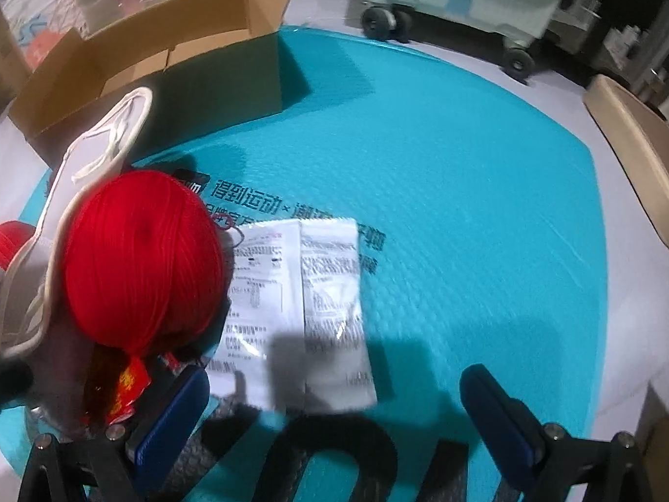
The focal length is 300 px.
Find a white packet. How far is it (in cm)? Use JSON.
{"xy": [338, 367], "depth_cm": 17.9}
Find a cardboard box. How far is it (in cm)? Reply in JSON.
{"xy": [221, 65], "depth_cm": 17.8}
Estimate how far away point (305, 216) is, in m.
0.221
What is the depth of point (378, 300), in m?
0.204
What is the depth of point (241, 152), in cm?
23.8
